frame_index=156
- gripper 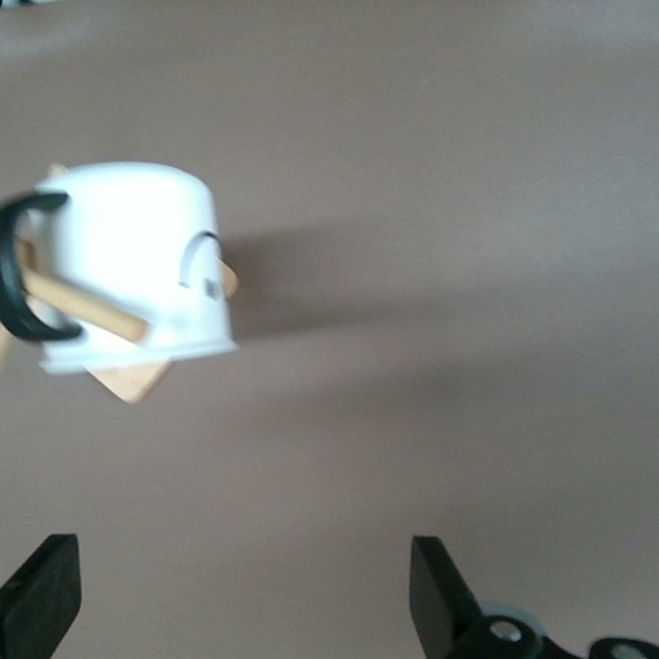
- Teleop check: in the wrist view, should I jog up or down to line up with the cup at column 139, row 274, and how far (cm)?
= 8.9 up
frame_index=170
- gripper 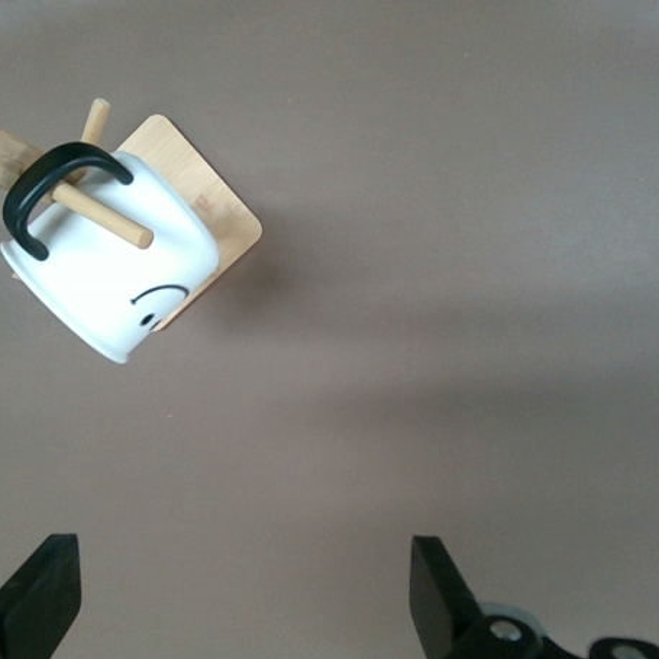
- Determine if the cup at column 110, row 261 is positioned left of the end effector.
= Yes.
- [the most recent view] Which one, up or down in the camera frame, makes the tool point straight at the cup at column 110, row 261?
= up
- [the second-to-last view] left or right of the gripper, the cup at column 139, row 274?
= left
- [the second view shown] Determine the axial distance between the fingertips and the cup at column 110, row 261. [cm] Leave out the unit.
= 12.8
